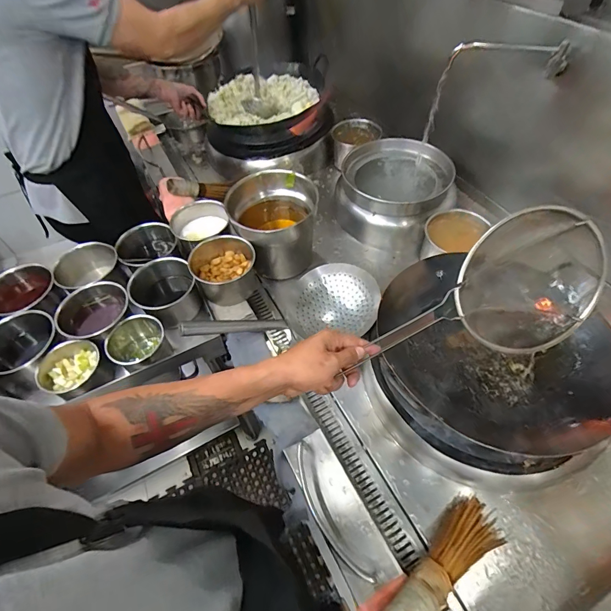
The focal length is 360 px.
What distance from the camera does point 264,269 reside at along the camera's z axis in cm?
99.9

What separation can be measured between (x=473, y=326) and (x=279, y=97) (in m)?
1.061

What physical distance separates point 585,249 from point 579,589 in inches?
22.16

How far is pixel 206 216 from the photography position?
1015 millimetres

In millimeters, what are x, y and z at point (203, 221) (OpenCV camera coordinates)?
(-292, -240, 1023)

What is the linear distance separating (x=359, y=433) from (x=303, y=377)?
403mm

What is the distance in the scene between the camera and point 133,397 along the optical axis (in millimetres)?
424

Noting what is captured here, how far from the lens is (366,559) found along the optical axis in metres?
0.557

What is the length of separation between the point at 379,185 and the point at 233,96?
624mm

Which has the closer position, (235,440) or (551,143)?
(551,143)

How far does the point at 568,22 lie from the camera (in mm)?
772

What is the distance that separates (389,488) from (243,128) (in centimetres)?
110.6

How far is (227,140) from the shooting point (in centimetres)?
122.5

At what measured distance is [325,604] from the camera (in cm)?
112.6

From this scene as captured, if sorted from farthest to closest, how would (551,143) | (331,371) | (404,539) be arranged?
(551,143)
(404,539)
(331,371)

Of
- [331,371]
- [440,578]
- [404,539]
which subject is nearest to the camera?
[331,371]

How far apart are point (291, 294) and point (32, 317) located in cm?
61.9

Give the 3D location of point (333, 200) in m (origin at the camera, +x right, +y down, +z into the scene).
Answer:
(0.090, -0.333, 1.137)

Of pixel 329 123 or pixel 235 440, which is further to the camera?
pixel 235 440

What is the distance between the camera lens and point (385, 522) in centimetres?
67.1

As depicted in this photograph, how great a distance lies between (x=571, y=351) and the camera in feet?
2.286

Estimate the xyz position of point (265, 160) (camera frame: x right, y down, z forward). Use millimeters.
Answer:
(-135, -483, 1192)

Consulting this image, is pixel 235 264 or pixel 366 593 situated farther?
pixel 235 264
